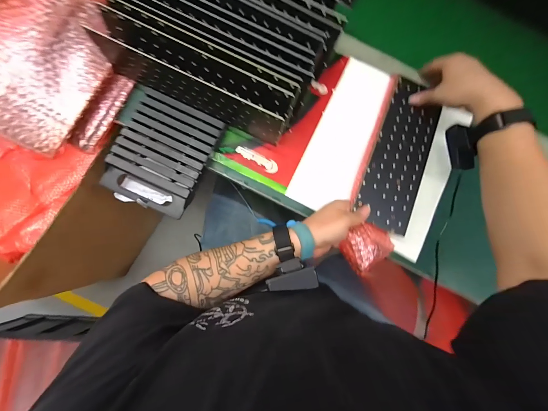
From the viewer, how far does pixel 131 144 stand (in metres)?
0.40

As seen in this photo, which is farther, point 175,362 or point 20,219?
point 20,219

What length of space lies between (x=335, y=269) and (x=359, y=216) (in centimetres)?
20.5

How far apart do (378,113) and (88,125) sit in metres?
0.48

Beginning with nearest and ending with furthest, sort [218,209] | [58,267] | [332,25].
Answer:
[332,25] → [218,209] → [58,267]

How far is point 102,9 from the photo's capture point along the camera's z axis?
1.097 ft

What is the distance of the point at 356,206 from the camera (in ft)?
1.34

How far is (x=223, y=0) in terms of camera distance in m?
0.36

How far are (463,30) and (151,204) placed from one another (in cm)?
118.6

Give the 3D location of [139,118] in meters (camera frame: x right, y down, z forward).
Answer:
(-0.214, -0.138, 0.407)

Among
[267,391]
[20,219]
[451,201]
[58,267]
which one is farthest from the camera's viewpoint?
[20,219]

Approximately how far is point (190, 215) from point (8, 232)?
0.50 m

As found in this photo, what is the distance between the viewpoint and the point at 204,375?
0.626ft

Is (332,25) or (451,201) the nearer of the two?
(332,25)

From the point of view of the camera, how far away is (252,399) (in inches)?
7.00

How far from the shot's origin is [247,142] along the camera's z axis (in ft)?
1.46

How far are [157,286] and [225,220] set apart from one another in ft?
0.82

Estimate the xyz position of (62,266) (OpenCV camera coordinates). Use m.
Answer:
(-0.539, 0.155, 0.654)

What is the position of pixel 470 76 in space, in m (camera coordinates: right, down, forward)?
(0.278, -0.182, 0.362)

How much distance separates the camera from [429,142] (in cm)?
44.4

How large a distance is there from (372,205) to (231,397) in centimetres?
32.6

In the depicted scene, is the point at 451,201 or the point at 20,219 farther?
the point at 20,219

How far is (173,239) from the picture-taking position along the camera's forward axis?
920 millimetres
